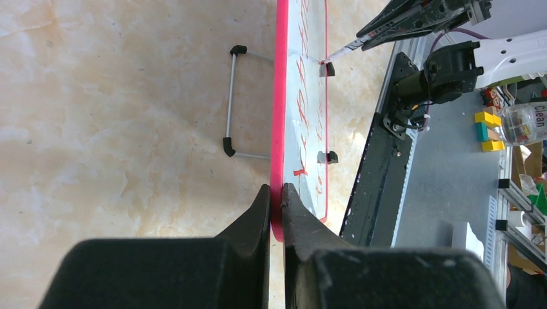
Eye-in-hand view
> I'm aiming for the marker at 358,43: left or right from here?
right
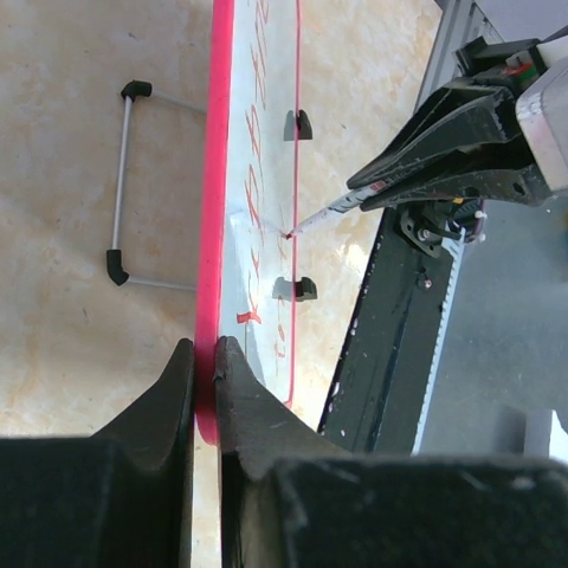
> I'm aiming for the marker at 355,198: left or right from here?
right
